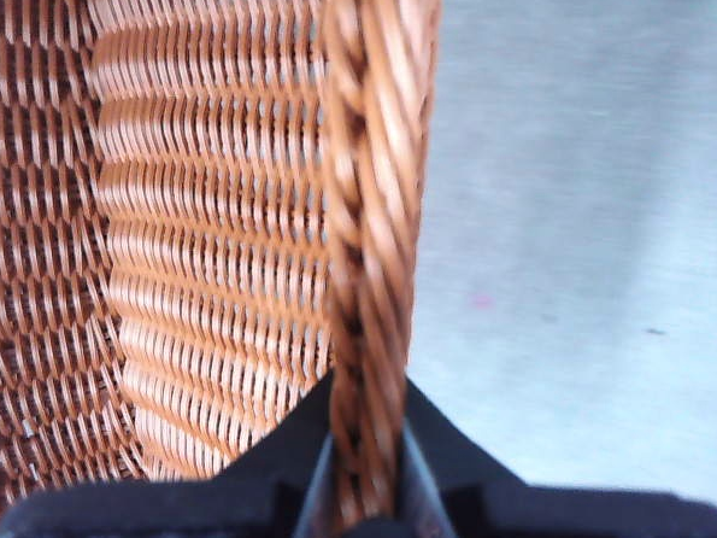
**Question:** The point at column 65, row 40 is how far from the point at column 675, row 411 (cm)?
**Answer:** Around 33.8 centimeters

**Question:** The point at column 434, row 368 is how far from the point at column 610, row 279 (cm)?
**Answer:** Around 11.1 centimeters

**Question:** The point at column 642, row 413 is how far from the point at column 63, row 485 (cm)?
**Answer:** Around 28.3 centimeters

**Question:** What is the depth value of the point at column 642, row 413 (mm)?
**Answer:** Around 293 millimeters

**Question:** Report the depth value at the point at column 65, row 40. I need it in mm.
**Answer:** Around 218 millimeters

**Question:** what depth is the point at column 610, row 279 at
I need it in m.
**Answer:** Around 0.295 meters

